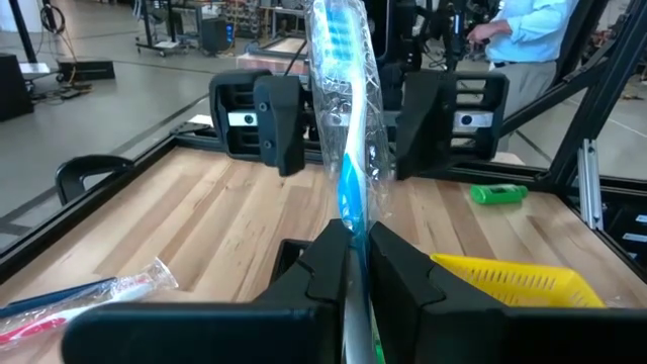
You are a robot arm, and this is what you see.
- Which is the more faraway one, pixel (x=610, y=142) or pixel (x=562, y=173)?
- pixel (x=610, y=142)
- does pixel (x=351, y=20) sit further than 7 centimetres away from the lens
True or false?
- true
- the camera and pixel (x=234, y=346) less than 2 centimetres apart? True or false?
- false
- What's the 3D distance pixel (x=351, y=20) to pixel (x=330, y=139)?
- approximately 4.4 centimetres
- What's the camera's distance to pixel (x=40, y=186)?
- approximately 196.4 centimetres
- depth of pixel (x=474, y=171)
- approximately 62.5 centimetres
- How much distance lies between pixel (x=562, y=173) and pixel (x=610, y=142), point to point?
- approximately 362.0 centimetres
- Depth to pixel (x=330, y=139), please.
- approximately 11.9 centimetres
